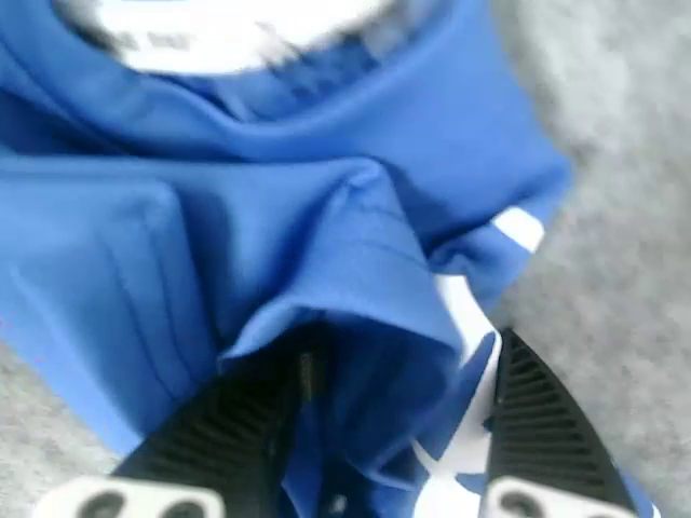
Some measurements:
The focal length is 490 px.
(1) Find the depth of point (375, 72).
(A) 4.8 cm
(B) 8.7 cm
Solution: B
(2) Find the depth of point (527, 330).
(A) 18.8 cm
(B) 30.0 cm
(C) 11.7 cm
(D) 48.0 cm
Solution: C
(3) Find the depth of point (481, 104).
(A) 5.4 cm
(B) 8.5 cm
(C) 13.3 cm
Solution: B
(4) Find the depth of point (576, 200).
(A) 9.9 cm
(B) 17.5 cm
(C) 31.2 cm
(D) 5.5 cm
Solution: A
